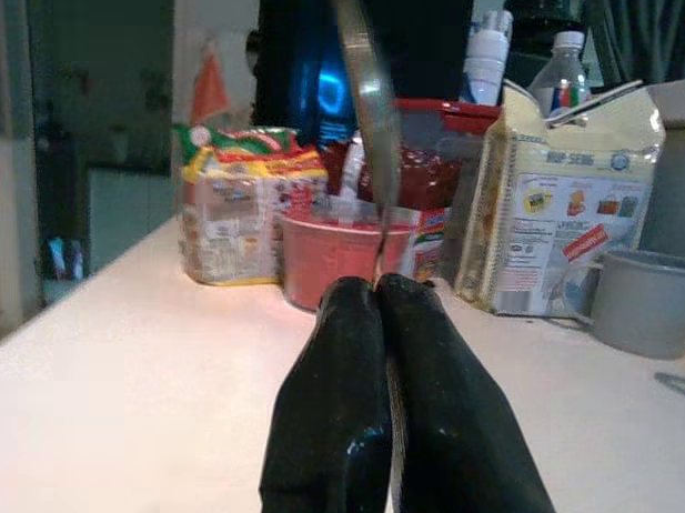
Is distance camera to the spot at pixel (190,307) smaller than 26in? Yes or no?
yes
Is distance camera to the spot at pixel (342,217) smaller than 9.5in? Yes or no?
no
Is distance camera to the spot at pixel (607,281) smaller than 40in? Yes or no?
yes
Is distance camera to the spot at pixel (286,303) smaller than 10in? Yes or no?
no
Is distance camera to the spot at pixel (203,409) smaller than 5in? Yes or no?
no
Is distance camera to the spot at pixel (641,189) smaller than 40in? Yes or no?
yes
